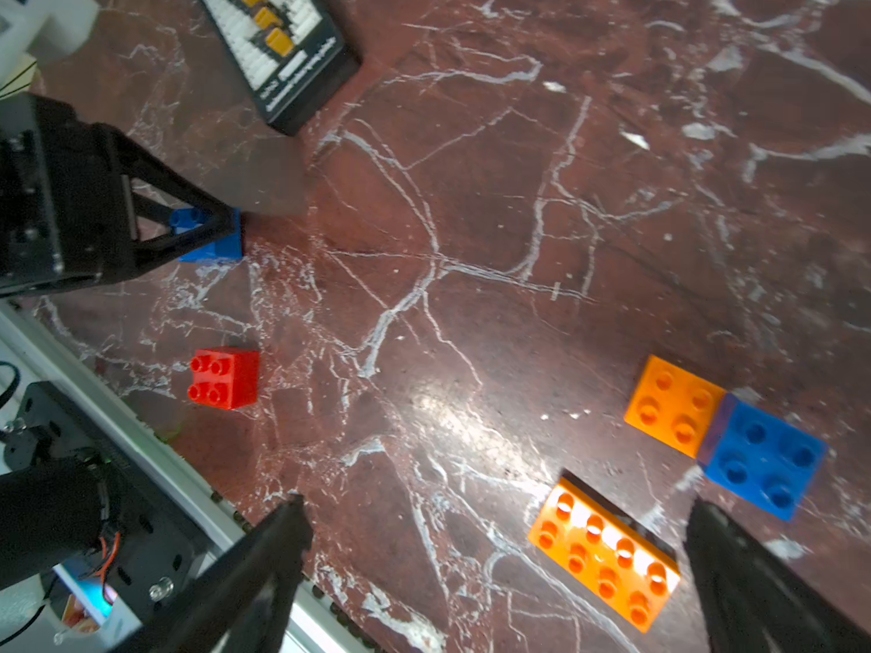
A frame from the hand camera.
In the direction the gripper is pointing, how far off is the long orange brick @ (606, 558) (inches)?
Still 2.1 inches.
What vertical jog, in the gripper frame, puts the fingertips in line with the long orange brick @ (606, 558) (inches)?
For the arm to point straight at the long orange brick @ (606, 558), its up/down shift in the gripper's own frame is 3.8 inches down.
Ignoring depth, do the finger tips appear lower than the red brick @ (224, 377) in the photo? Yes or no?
Yes.
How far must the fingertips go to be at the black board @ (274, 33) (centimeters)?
The black board @ (274, 33) is 27.3 centimeters away.
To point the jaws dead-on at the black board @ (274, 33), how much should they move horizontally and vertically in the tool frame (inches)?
The in-plane displacement from the gripper axis to the black board @ (274, 33) amounts to 5.2 inches left and 4.5 inches up.
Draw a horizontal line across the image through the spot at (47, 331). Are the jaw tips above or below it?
The jaw tips appear below the spot at (47, 331) in the image.
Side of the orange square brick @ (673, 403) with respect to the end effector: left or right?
right
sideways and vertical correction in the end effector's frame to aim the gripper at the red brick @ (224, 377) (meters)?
The sideways and vertical offset from the gripper's axis to the red brick @ (224, 377) is 0.165 meters left and 0.060 meters down.
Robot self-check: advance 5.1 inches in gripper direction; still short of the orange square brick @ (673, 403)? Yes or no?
No.
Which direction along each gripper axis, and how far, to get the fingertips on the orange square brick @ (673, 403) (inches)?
Move the gripper 3.1 inches right, 1.2 inches down and 3.0 inches forward.
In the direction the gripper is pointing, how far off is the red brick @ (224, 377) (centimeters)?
Close to 13.0 centimeters.
